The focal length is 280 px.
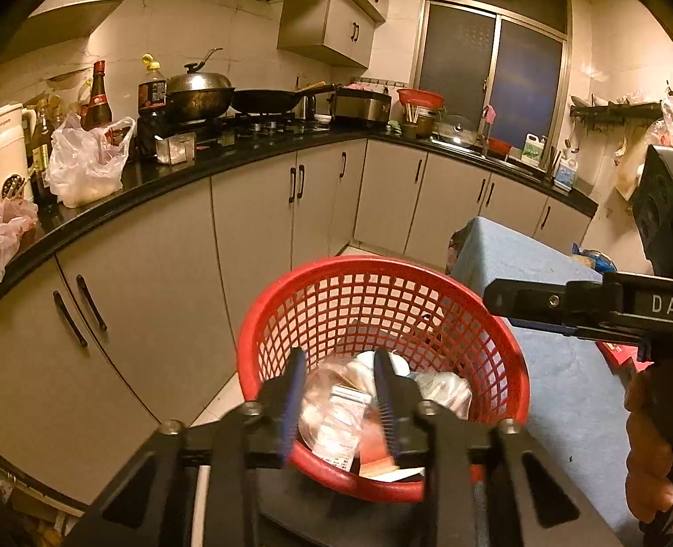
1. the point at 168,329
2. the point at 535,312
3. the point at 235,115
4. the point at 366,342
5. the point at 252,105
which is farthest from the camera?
the point at 235,115

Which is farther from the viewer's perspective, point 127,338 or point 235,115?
point 235,115

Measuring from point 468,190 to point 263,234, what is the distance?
1.130 m

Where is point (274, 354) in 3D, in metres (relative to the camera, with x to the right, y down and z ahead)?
(-0.048, 0.062, 0.201)

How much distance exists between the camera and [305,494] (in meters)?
0.210

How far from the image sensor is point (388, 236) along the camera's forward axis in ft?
5.593

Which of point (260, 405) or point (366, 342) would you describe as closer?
point (260, 405)

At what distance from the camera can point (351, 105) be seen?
1.360 m

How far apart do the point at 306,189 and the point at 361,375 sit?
2.927 ft

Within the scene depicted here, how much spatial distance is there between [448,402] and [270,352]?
5.39 inches

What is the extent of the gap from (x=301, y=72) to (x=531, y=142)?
1.656m

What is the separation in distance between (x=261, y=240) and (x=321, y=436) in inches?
29.51

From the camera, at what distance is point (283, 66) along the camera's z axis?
1.260 meters

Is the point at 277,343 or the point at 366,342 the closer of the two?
the point at 277,343

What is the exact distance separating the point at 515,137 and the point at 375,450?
2.161 metres

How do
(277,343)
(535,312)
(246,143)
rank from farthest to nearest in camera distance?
(246,143)
(277,343)
(535,312)

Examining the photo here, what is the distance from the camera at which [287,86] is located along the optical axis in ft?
4.568

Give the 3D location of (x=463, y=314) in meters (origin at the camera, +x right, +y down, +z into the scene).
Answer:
(0.117, 0.037, 0.232)

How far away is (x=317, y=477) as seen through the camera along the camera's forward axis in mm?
99

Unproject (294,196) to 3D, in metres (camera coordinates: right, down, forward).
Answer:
(-0.148, -0.270, 0.933)

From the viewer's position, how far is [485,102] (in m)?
1.479

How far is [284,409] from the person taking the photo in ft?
0.259

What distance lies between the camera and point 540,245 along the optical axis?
1.733ft
